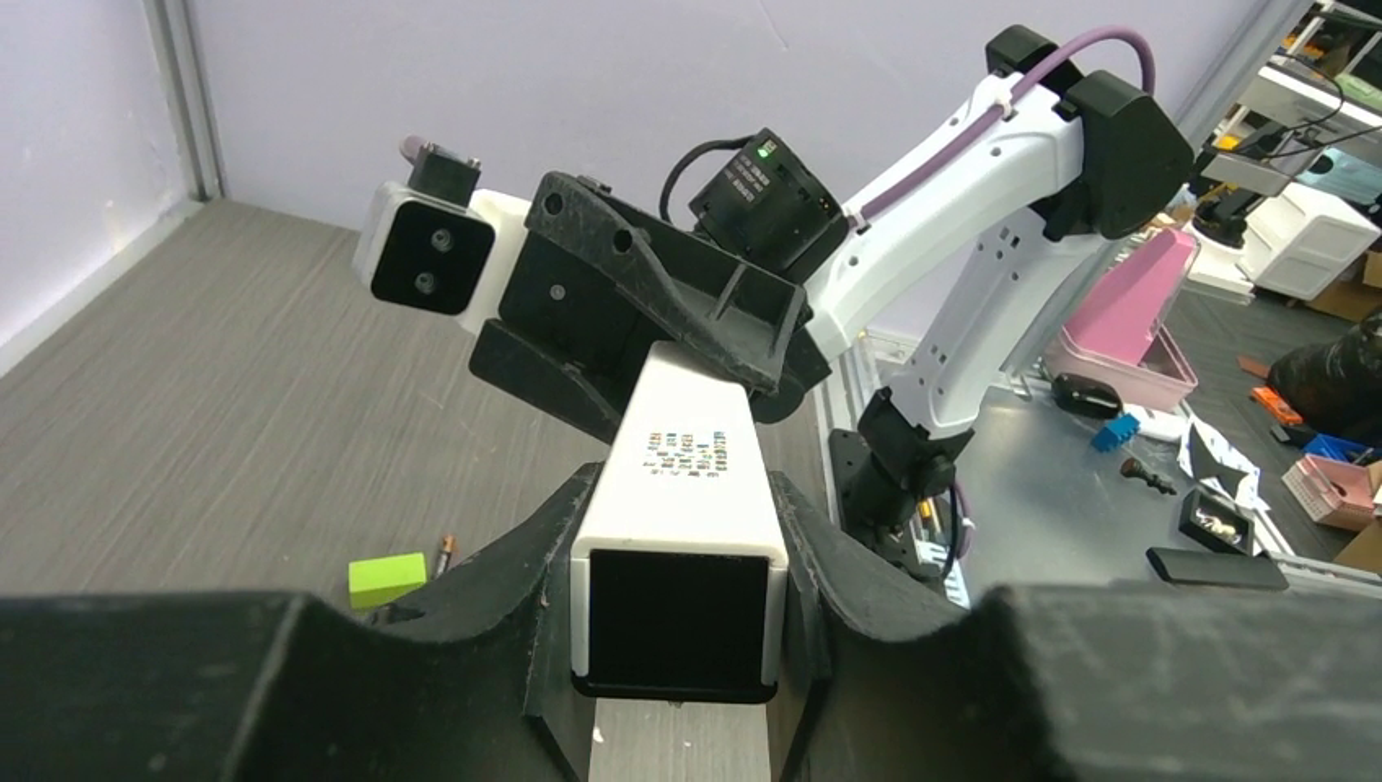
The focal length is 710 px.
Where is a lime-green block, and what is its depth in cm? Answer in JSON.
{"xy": [387, 577], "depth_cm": 49.5}
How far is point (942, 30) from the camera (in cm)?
68.5
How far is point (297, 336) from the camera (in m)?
0.67
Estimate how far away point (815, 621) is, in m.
0.08
